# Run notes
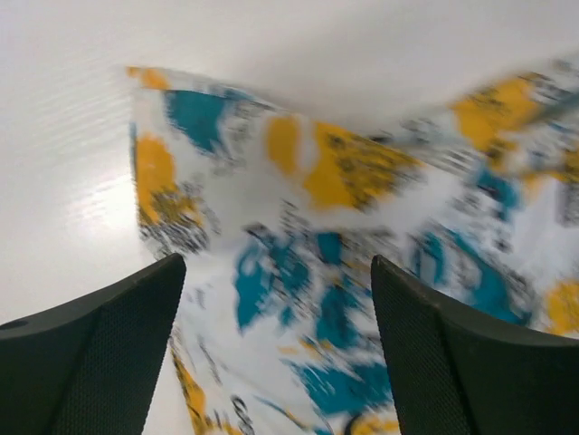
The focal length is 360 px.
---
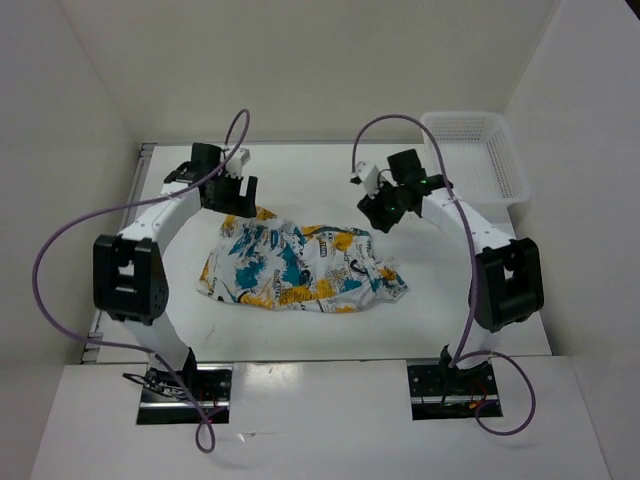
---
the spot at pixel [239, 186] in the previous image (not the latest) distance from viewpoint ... 25 centimeters.
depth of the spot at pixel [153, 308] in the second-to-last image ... 12 centimeters.
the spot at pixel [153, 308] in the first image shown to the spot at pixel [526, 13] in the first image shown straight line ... 30 centimeters.
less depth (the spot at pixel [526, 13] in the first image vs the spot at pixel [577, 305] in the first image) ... The spot at pixel [526, 13] in the first image.
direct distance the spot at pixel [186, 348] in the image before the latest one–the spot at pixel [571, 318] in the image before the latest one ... 33 centimeters.
